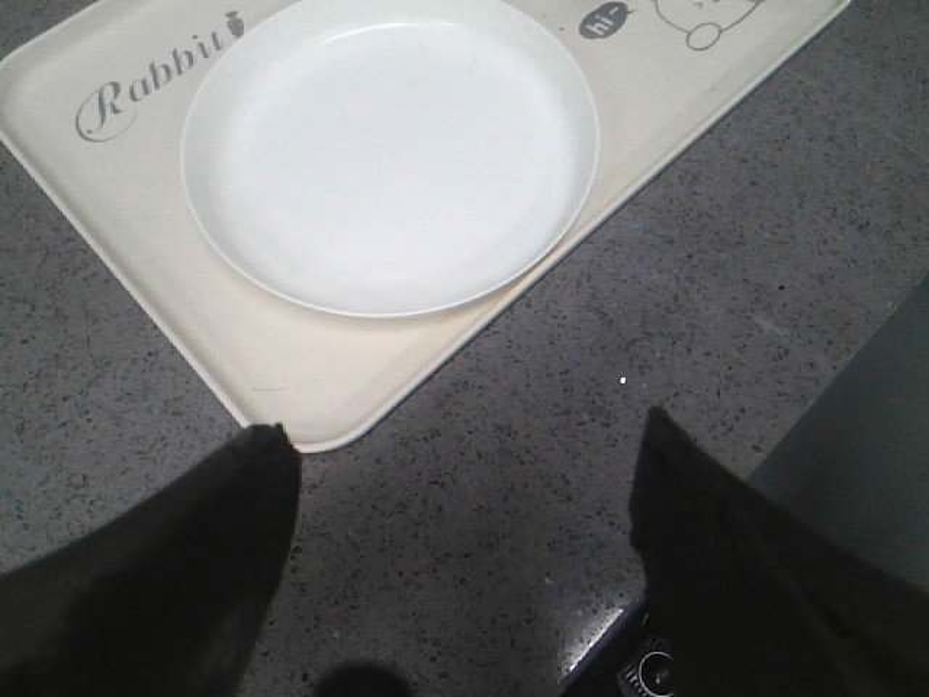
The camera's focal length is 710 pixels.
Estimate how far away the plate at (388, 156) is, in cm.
31.5
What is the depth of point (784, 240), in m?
0.32
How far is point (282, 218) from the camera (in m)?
0.32
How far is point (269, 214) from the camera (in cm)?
32.2
